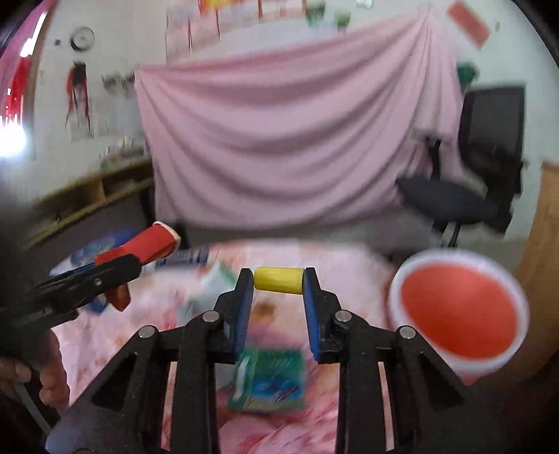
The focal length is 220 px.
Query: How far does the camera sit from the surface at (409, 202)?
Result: Roughly 649 millimeters.
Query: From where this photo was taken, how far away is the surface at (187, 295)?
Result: Close to 298 millimeters.
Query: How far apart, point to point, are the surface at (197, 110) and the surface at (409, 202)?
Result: Just about 1121 millimeters.
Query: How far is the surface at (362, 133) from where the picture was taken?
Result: Roughly 926 millimeters.
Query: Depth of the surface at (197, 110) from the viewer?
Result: Roughly 1014 millimeters from the viewpoint.
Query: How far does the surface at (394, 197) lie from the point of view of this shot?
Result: The surface at (394, 197) sits about 983 millimeters away.
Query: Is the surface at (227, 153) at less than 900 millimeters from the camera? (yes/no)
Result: no
